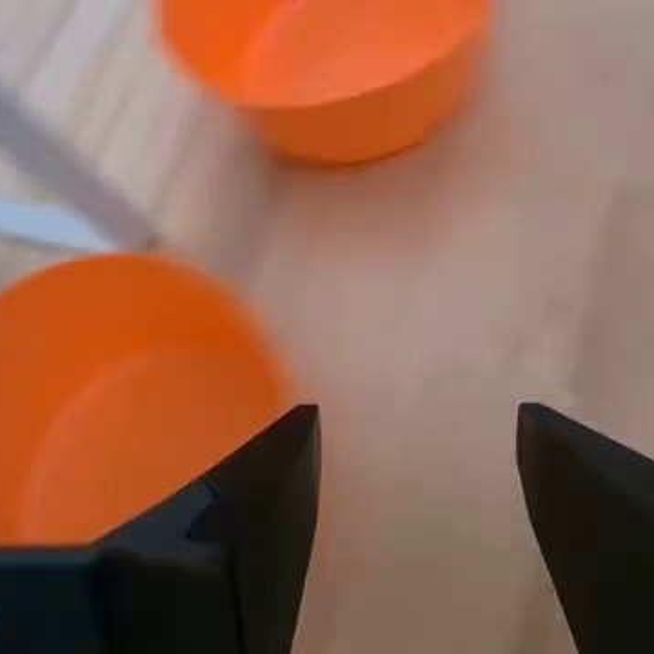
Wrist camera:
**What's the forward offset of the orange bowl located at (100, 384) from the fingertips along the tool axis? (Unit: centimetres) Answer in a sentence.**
The remaining forward travel before the fingers are even with the orange bowl located at (100, 384) is 8.5 centimetres.

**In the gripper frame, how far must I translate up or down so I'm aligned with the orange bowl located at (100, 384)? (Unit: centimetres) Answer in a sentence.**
The up/down offset of the orange bowl located at (100, 384) from the tool axis, in the gripper frame, is 2.9 centimetres down.

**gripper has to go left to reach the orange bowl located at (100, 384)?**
yes

